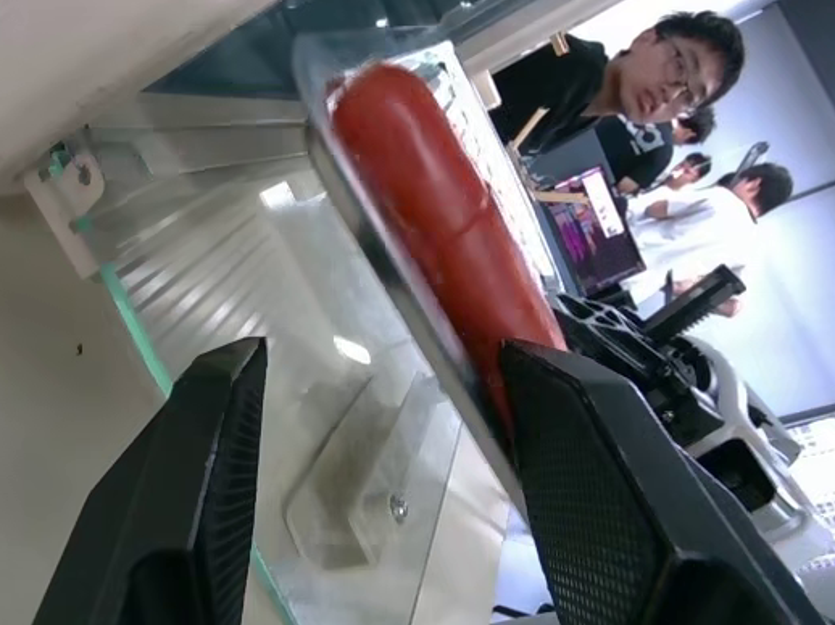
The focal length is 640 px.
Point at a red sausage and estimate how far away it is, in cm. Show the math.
Location: (392, 128)
Edges: (414, 260), (497, 210)
Size in the image = √((497 - 414)² + (260 - 210)²) = 97 px
True size ≈ 1.6 cm
Distance = focal length × true size / size in the image = 640 × 1.6 / 97 = 10.6 cm
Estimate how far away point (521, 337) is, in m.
0.106
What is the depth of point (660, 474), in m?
0.063
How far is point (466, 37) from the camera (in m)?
0.335
